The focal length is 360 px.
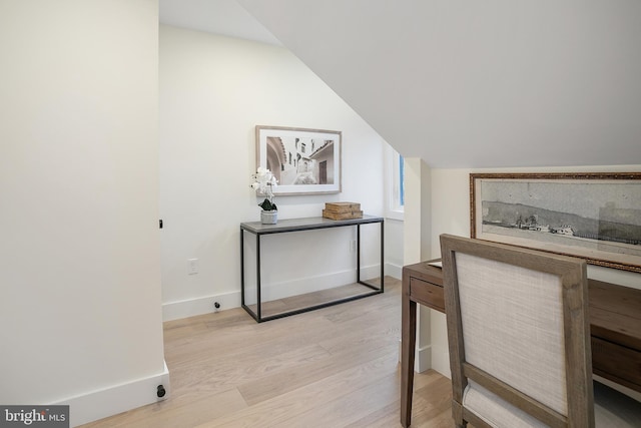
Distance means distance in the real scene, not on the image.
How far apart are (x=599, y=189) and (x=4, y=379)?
8.60 ft

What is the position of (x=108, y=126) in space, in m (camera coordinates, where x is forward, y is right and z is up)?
(1.70, -1.00, 0.41)

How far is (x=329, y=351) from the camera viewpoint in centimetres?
239

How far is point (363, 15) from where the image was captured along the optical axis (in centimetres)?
136

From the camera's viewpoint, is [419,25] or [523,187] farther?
[523,187]

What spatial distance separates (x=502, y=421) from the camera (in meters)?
1.07

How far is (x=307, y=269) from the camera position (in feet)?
11.6

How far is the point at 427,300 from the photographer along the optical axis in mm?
1590

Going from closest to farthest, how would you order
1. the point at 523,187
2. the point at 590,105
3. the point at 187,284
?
the point at 590,105 < the point at 523,187 < the point at 187,284

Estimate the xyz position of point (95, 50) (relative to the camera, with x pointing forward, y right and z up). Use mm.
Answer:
(1654, -1034, 751)

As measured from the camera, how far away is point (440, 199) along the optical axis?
2.06 metres

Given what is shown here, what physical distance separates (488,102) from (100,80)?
171 centimetres

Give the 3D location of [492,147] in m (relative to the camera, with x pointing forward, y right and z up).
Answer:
(1.65, 0.79, 0.30)

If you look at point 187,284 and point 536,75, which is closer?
point 536,75

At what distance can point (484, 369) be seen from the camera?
110cm

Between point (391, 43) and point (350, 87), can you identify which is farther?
point (350, 87)

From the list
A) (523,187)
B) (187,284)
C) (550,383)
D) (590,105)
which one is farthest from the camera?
(187,284)

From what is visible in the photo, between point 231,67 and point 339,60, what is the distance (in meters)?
1.67

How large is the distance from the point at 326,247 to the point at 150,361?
202 cm

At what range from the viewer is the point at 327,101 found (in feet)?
11.5

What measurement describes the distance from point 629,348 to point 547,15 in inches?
37.7

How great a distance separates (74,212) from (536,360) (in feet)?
6.18

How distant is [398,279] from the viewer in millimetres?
3947
